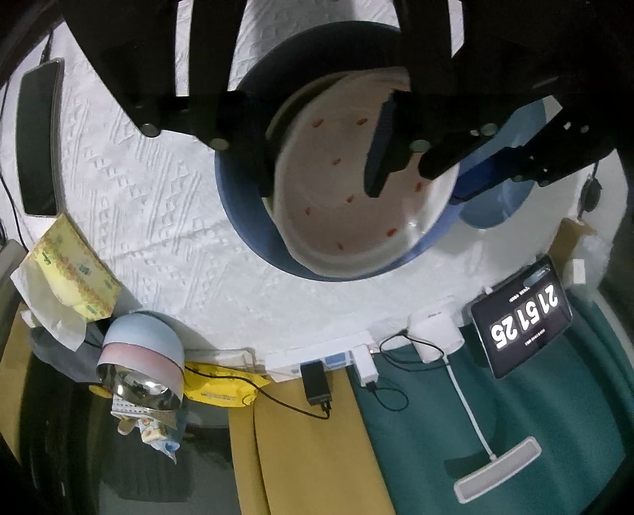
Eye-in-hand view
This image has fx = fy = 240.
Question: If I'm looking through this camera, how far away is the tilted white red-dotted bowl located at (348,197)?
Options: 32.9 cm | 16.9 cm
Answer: 16.9 cm

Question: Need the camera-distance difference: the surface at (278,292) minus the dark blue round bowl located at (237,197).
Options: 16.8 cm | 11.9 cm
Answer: 16.8 cm

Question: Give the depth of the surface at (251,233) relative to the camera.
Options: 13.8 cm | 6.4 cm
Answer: 13.8 cm

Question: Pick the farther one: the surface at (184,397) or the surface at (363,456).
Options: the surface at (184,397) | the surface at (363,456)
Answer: the surface at (184,397)

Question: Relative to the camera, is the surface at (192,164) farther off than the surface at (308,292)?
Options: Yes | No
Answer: No

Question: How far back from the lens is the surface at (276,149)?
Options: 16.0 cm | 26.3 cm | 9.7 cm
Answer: 9.7 cm

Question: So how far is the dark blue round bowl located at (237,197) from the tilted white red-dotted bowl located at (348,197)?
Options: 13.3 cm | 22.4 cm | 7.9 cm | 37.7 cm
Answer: 7.9 cm

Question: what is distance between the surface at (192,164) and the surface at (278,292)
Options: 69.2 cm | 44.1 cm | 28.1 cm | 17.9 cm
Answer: 17.9 cm

